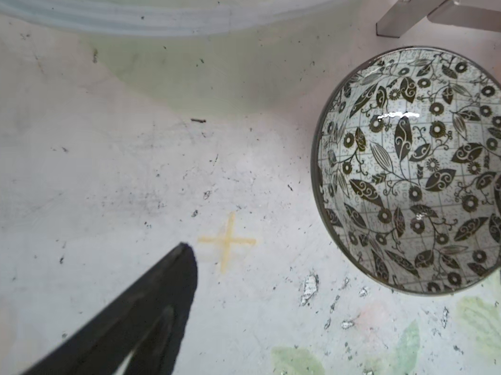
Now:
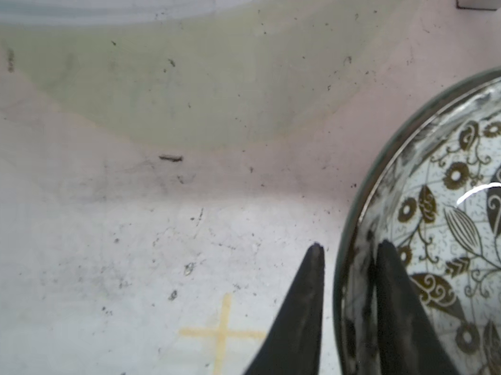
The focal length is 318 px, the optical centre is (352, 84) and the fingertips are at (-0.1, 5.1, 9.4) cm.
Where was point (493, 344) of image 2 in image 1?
[399, 219]
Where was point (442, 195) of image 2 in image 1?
[369, 135]
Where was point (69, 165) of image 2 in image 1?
[128, 124]
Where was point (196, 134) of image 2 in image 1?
[215, 105]
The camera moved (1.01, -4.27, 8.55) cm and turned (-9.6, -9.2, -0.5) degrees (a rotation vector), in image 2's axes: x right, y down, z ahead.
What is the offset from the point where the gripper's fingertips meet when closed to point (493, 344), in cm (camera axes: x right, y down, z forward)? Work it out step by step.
In image 1: (399, 219)
Lens distortion: small
With the camera's turn undone = (399, 219) rotated by (9.6, 9.2, 0.5) degrees = (448, 164)
Shift in y = 164 − 344 = -180 px
Pixels from centre = 164 − 84 = 80 px
Depth = (focal length × move down − pixels from centre × move ahead) ÷ shift = (318 × (-4.27) − 80 × 8.55) ÷ (-180) = (-1357.86 − 684) ÷ (-180) = -2041.86 ÷ (-180) = 11.3 cm
Right of the camera ≈ 5.1 cm
Down from the camera ≈ 8.7 cm
From the fingertips = (right, down, depth) − fingertips = (5.1, 8.7, 11.3) − (-0.1, 5.1, 9.4) = (5.2, 3.6, 1.9) cm
If I closed now, would that point be between the fingertips? no
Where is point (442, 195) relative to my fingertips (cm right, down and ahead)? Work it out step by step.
In image 1: (369, 135)
Lens distortion: small
With the camera's turn undone = (369, 135) rotated by (9.6, 9.2, 0.5) degrees = (420, 82)
Shift in y = 82 − 195 = -113 px
Pixels from centre = 82 − 84 = -2 px
Depth = (focal length × move down − pixels from centre × move ahead) ÷ shift = (318 × (-4.27) − (-2) × 8.55) ÷ (-113) = (-1357.86 − (-17.1)) ÷ (-113) = -1340.76 ÷ (-113) = 11.9 cm
Right of the camera ≈ 3.4 cm
Down from the camera ≈ 3.9 cm
From the fingertips = (right, down, depth) − fingertips = (3.4, 3.9, 11.9) − (-0.1, 5.1, 9.4) = (3.5, -1.2, 2.5) cm
If I closed now, would that point be between the fingertips? no
